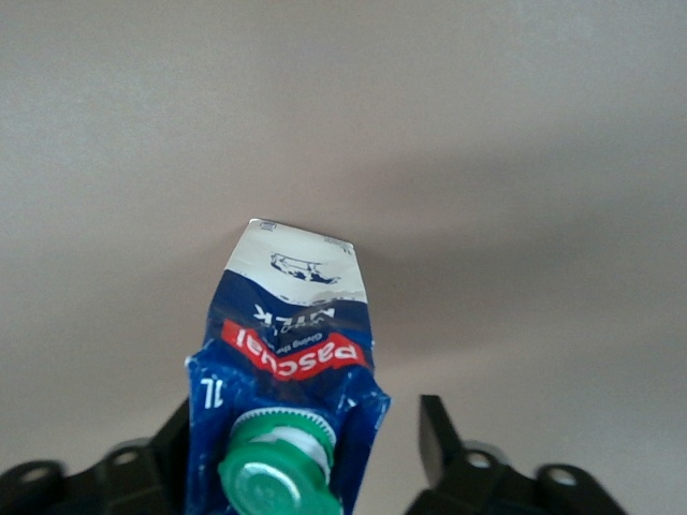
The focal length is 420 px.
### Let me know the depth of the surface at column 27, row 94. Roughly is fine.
~10 in

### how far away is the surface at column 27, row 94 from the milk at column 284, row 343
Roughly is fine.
~10 in

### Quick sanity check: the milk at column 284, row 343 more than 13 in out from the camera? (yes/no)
no

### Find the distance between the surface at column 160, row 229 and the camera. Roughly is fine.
~11 in

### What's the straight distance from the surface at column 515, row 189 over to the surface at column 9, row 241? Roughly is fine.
~14 in

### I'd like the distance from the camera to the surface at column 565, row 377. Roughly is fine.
~14 in

